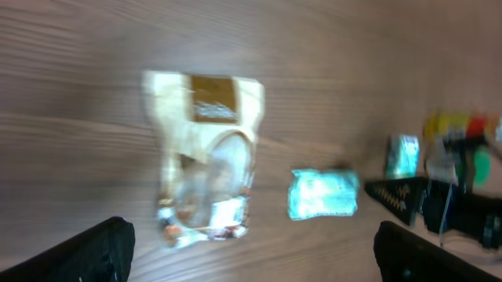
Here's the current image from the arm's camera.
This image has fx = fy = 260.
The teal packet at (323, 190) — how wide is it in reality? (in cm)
Roughly 7.2 centimeters.
